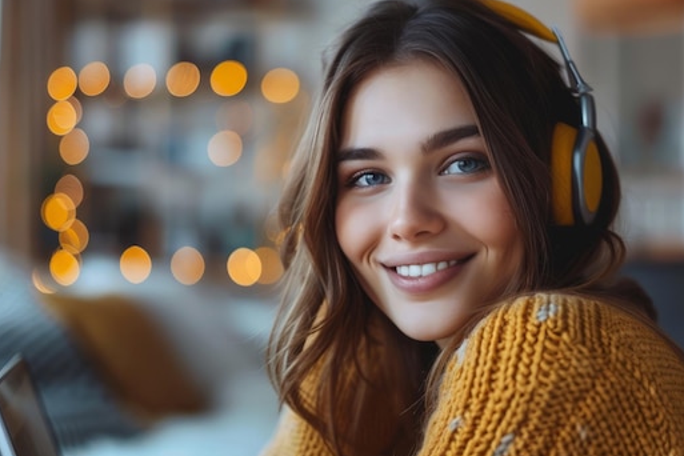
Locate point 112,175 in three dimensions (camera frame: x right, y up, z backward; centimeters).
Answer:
(-122, 28, -553)

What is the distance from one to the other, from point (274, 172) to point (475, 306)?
458cm

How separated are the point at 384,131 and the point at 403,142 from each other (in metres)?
0.02

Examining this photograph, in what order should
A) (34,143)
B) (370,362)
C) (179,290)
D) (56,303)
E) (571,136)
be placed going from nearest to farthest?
(571,136) < (370,362) < (56,303) < (179,290) < (34,143)

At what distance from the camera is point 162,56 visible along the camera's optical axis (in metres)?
5.59

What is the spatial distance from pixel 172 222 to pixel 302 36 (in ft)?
4.13

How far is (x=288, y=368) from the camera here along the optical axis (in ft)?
3.62

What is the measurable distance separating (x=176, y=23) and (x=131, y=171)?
2.81 feet

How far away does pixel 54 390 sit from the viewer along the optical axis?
2.45m

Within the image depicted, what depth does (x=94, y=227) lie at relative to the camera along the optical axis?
5509 millimetres

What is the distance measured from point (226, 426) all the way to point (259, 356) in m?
0.62

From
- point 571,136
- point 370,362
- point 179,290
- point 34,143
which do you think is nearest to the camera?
point 571,136

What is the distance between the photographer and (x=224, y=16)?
18.8 feet

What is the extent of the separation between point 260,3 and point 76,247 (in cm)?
168

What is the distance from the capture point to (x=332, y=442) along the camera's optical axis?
3.67 feet

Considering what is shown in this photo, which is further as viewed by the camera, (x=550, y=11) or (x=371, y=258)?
(x=550, y=11)

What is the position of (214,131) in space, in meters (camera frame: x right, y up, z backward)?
(-0.69, 0.52, -5.64)

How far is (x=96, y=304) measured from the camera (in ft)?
9.23

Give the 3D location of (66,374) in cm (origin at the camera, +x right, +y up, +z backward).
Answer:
(-67, -35, -250)

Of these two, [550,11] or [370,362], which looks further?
[550,11]

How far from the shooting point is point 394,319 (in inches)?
39.9

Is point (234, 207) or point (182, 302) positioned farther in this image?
point (234, 207)

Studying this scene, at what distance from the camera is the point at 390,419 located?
1154mm
